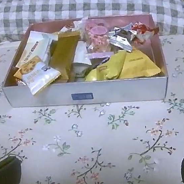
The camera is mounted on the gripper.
Query: Which one is farther, camera-wise: the point at (x=15, y=168) or the shallow snack box at (x=122, y=92)?
A. the shallow snack box at (x=122, y=92) B. the point at (x=15, y=168)
Result: A
Query: How far from the camera would you say the point at (x=63, y=157) is?
A. 0.322 m B. 0.100 m C. 0.180 m
Result: A
Query: The point at (x=81, y=78) — depth?
A. 0.579 m B. 0.408 m
Result: B
Query: If you measured straight from the shallow snack box at (x=122, y=92) to the point at (x=131, y=57) with a ruler, what would you get?
A. 0.034 m B. 0.059 m
Result: B
Query: Distance from camera to the point at (x=98, y=158): does it exceed 0.4 m?
A. No B. Yes
Result: A
Query: Quick one: depth of the snacks at (x=89, y=54)?
A. 0.215 m B. 0.385 m
Result: B
